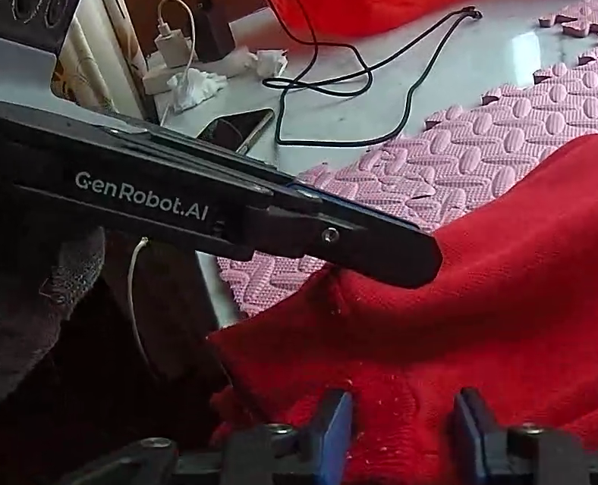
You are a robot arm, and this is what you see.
Query: Give a pixel on a phone, and its distance along the optical axis in centimeters. Not visible? Then just say "absent".
Result: (239, 128), 53.8 cm
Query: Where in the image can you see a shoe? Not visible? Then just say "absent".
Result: absent
